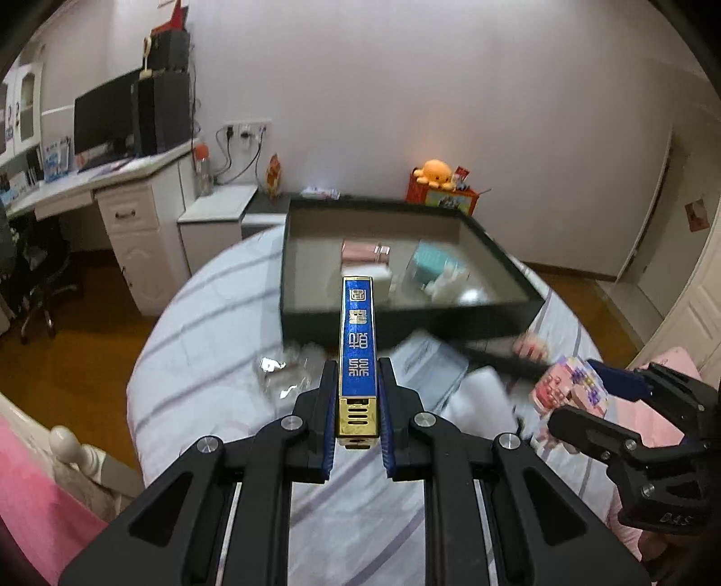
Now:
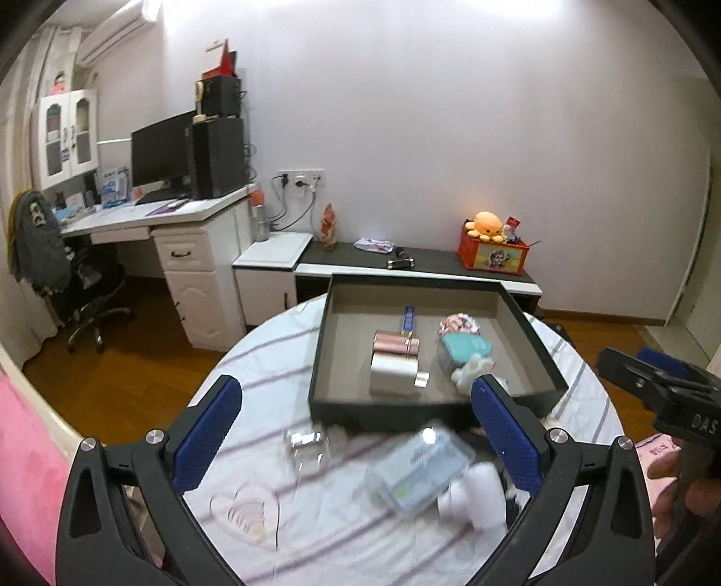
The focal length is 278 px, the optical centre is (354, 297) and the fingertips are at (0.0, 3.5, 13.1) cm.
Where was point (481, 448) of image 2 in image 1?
[471, 358]
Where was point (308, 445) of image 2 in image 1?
[282, 370]
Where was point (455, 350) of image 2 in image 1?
[427, 263]
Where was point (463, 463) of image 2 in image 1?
[457, 374]
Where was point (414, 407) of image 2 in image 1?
[393, 314]
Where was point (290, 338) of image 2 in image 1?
[249, 265]
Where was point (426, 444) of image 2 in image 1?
[415, 355]
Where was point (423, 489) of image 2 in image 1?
[425, 400]
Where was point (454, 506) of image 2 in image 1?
[460, 419]
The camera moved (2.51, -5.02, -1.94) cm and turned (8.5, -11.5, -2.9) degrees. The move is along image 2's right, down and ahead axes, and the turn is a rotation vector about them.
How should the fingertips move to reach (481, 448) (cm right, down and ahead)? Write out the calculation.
Same point in image 1: (471, 358)
Lens distortion: too large to triangulate
Depth by eye ~ 22.6 cm
Right of the camera ~ 12.7 cm
Down from the camera ~ 15.1 cm
Offset = (right, down, depth) - fingertips = (12.7, 15.1, 22.6) - (0.0, 3.5, 13.1) = (12.7, 11.6, 9.5) cm
Between the fingers? no
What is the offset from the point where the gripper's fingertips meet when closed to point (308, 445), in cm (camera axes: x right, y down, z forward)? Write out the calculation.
Same point in image 1: (282, 370)
Lens distortion: too large to triangulate
Depth by eye ~ 24.1 cm
Right of the camera ~ -4.4 cm
Down from the camera ~ 14.4 cm
Offset = (right, down, depth) - fingertips = (-4.4, 14.4, 24.1) - (0.0, 3.5, 13.1) = (-4.4, 10.9, 11.0) cm
Between the fingers? no
